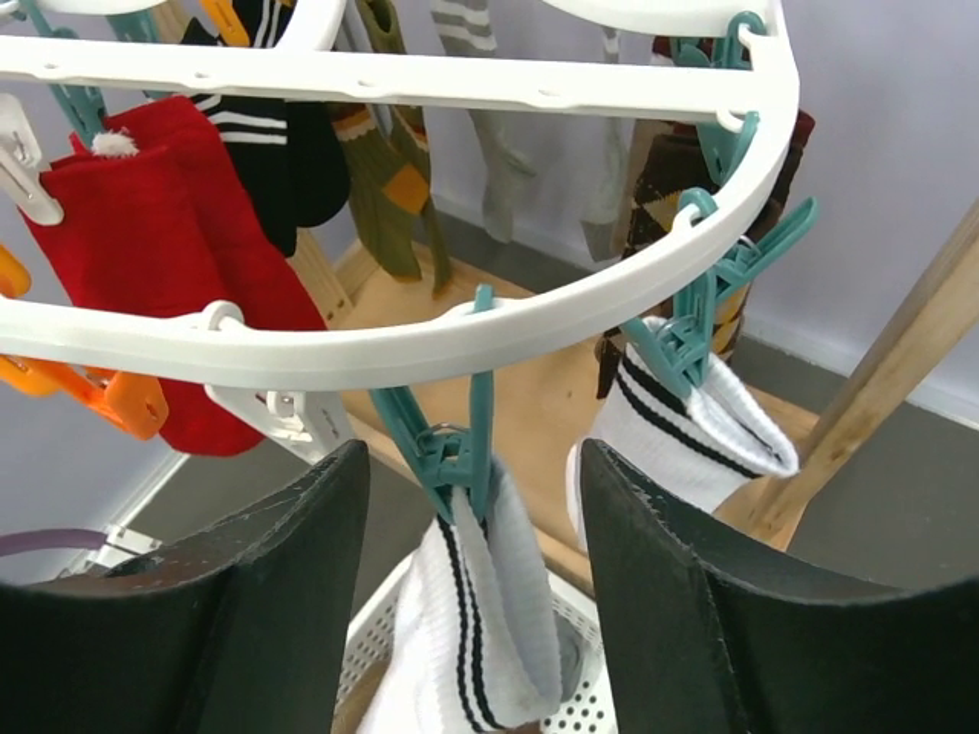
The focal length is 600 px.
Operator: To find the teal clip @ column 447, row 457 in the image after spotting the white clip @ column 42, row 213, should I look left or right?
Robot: Right.
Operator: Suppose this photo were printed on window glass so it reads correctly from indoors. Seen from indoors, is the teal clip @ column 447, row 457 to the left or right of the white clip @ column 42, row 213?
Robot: Right.
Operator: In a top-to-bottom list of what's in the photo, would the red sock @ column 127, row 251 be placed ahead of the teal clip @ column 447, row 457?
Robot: Yes.
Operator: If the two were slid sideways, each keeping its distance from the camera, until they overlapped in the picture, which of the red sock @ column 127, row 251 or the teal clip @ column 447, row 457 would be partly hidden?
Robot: The red sock.
